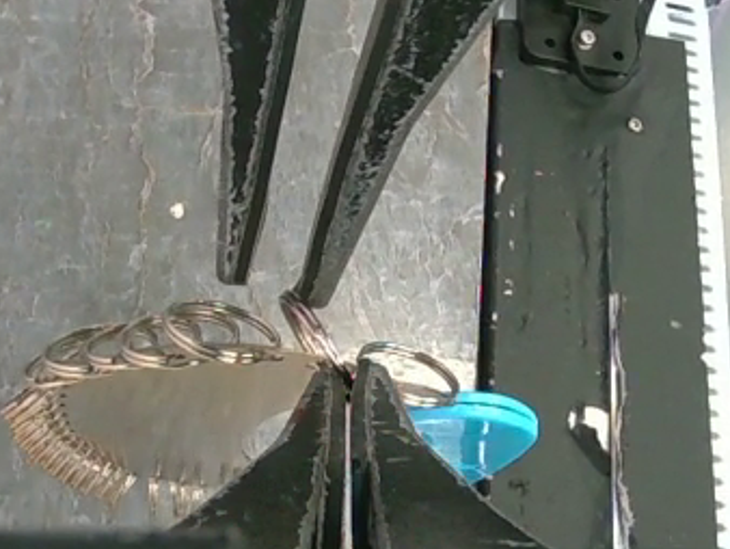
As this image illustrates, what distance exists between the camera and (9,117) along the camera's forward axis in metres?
0.393

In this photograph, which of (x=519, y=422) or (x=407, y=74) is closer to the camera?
(x=407, y=74)

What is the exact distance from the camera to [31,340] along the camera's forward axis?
1.198 ft

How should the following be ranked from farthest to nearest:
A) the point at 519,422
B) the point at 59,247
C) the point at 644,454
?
1. the point at 644,454
2. the point at 59,247
3. the point at 519,422

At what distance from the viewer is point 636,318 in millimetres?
425

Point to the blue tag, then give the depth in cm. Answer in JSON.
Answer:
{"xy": [487, 431], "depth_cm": 18.9}

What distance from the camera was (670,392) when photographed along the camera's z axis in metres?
0.417

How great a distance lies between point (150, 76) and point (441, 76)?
0.325 metres

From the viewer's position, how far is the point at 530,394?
0.404 metres

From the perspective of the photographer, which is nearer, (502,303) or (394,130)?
(394,130)

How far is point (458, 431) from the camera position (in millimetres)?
187

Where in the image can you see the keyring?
(139, 357)

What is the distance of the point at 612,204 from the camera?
0.442 meters

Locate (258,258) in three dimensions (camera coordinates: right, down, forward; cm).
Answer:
(-5.0, -0.8, 39.8)

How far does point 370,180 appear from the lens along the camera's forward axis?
0.130 meters

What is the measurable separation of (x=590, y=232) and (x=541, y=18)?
0.401ft

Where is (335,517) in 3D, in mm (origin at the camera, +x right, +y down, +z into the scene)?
(-3, 24, 83)

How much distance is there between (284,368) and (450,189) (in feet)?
0.947

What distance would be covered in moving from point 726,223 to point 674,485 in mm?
145
